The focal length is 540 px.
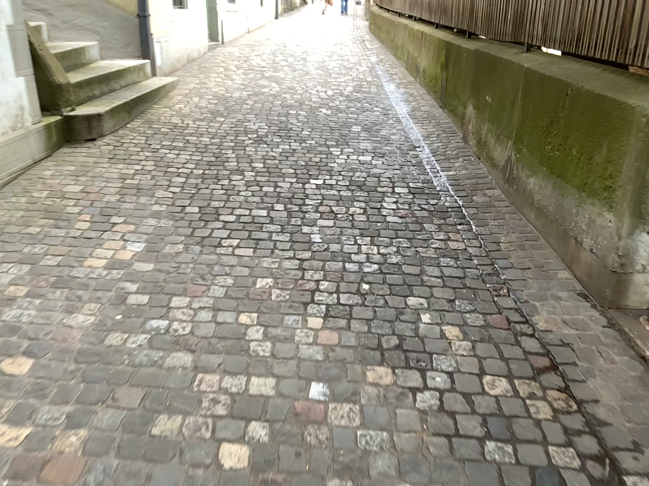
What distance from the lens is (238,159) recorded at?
13.8 ft

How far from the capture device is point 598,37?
2826mm

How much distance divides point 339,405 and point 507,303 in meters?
1.07

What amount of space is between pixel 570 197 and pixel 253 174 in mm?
2117

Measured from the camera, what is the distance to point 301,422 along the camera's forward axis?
1779mm

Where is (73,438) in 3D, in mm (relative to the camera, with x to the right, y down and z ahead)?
(-763, 606, 1682)

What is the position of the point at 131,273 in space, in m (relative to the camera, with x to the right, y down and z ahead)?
(-0.89, 0.14, 2.58)

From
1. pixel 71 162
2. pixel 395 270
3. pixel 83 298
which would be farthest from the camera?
pixel 71 162

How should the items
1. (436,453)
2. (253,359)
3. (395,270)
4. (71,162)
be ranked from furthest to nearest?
(71,162), (395,270), (253,359), (436,453)

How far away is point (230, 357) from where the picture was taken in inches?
81.0

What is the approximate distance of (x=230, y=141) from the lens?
461 cm

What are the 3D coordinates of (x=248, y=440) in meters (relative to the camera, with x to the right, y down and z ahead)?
(-0.22, 0.62, 1.70)

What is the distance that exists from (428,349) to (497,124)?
233cm

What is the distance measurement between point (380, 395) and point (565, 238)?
1.50 meters

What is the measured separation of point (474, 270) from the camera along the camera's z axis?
2785 millimetres

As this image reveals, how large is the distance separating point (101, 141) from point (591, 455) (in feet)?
13.3

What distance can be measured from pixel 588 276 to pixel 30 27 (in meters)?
4.09

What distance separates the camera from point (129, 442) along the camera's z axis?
166 cm

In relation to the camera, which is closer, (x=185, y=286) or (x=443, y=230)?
(x=185, y=286)

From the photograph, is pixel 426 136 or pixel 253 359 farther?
pixel 426 136

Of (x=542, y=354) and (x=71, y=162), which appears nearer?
(x=542, y=354)

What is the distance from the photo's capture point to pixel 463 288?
262 centimetres

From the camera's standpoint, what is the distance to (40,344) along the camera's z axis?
2.06 metres
